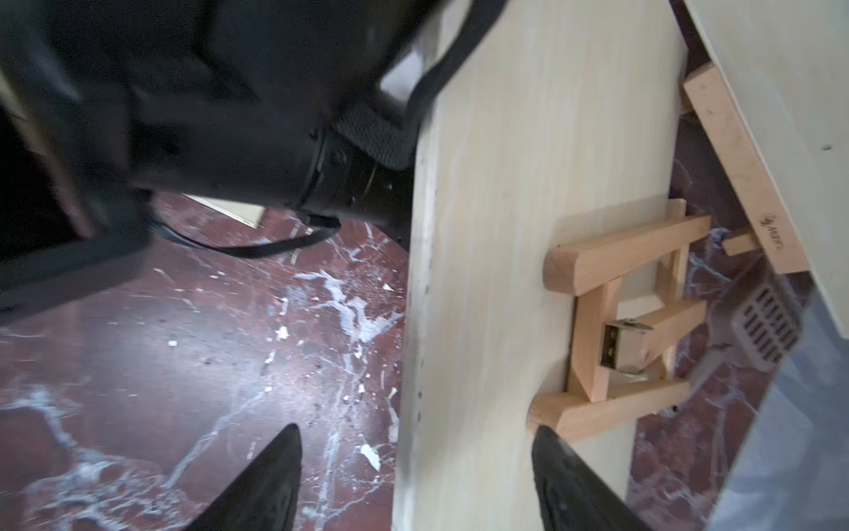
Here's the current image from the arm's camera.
Prompt: Fingertips: closer than 4.7 cm to the wooden easel?
(A) No
(B) Yes
Response: (A)

